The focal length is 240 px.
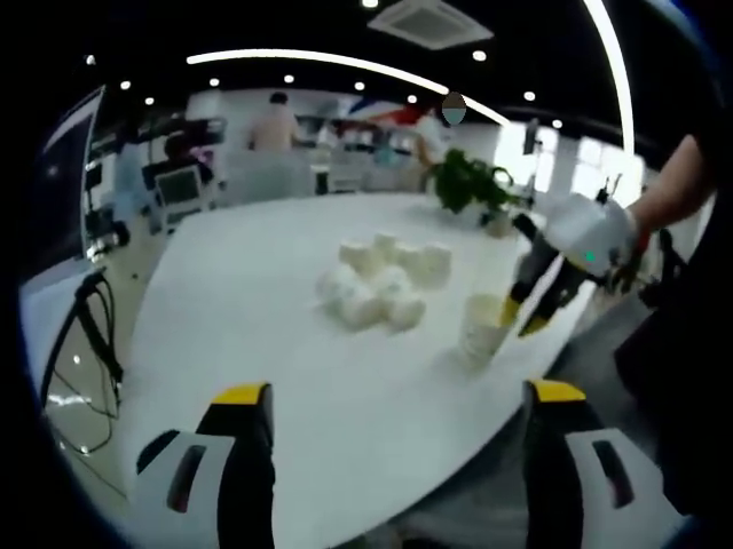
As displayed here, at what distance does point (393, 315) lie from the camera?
1.131 ft

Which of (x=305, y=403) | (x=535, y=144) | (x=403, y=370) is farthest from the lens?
(x=535, y=144)

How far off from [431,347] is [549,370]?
0.20 m

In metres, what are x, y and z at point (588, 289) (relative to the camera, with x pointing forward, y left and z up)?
(0.581, -0.613, -0.027)

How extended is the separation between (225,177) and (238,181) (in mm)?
75

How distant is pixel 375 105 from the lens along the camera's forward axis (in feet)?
15.05

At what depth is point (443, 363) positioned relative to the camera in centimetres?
30.8

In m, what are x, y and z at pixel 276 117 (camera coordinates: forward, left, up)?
(1.753, 1.103, 1.572)

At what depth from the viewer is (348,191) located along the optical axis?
283.6 centimetres

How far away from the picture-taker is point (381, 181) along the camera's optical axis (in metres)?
2.96

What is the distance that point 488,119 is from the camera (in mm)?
4763

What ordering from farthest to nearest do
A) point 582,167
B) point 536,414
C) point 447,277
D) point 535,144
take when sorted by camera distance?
point 582,167
point 535,144
point 447,277
point 536,414

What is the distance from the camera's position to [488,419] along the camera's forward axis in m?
0.23

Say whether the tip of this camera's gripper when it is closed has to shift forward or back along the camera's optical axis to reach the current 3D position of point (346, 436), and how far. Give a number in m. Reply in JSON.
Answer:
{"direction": "forward", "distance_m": 0.079}

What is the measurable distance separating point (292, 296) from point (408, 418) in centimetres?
27.9

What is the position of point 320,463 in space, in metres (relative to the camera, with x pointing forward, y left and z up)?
(0.172, 0.066, -0.169)

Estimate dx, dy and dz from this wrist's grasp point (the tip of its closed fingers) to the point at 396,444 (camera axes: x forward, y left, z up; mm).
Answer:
(78, -8, -111)

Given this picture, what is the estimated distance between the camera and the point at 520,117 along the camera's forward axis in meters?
4.12

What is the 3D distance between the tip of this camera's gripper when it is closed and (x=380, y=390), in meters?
0.16

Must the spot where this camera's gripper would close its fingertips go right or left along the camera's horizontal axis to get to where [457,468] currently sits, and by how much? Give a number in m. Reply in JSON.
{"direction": "right", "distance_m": 0.066}

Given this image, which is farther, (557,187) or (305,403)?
(557,187)

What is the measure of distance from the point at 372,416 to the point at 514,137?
20.301 feet

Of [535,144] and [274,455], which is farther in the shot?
[535,144]

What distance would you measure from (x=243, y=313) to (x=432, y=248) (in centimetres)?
35.2

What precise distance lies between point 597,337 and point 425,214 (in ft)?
2.83

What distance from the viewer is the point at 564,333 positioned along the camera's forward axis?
38.4 centimetres
